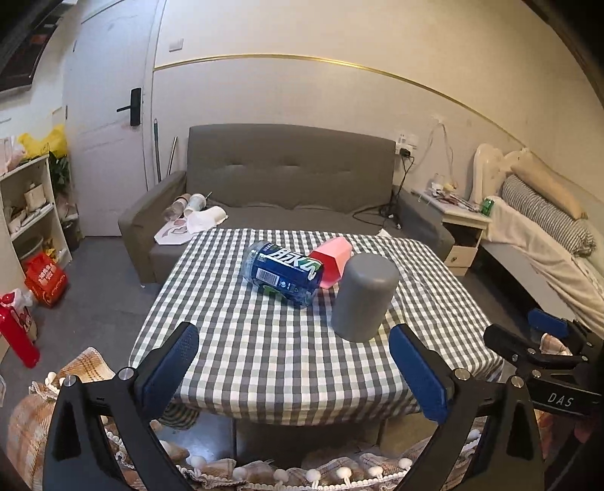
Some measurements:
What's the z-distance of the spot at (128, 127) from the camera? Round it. About 103 cm.
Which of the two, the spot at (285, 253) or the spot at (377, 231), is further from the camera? The spot at (377, 231).
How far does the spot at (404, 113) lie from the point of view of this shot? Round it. About 110 cm.
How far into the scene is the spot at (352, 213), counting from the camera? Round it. About 124 cm.
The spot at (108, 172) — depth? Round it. About 116 cm.
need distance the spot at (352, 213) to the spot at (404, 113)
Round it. About 74 cm.
